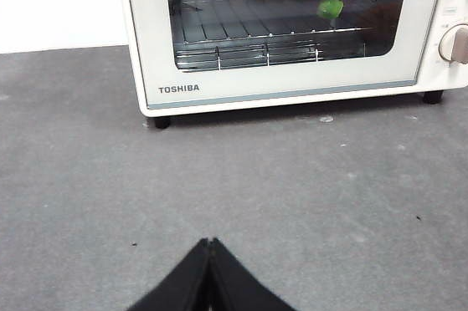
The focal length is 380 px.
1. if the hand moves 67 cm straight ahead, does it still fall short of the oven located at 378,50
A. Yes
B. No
B
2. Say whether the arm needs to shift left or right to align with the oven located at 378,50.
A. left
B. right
B
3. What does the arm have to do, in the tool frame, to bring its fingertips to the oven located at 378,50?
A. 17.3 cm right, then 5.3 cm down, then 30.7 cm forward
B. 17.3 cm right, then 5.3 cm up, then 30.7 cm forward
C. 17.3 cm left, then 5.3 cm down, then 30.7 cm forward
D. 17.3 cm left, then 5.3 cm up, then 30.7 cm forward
B
